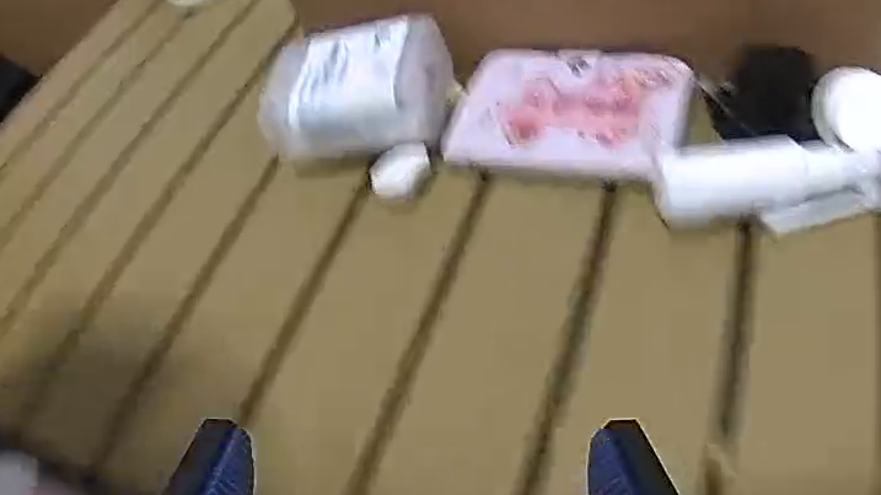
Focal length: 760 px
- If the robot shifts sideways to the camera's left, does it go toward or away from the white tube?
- Away from.
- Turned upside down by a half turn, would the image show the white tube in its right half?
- No.
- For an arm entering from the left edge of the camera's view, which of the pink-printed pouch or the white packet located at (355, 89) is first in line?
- The white packet.
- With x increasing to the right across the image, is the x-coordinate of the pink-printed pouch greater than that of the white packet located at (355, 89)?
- Yes.
